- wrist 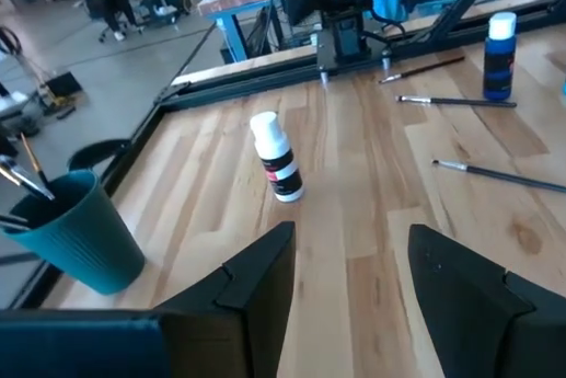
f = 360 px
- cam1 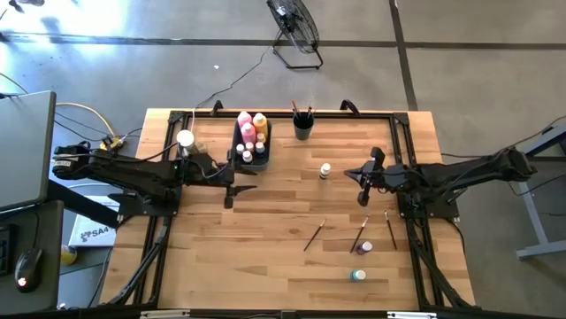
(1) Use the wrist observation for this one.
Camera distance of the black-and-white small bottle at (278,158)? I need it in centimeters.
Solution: 35.9 centimetres
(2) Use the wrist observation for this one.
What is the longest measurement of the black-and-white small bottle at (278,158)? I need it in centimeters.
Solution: 10.2 centimetres
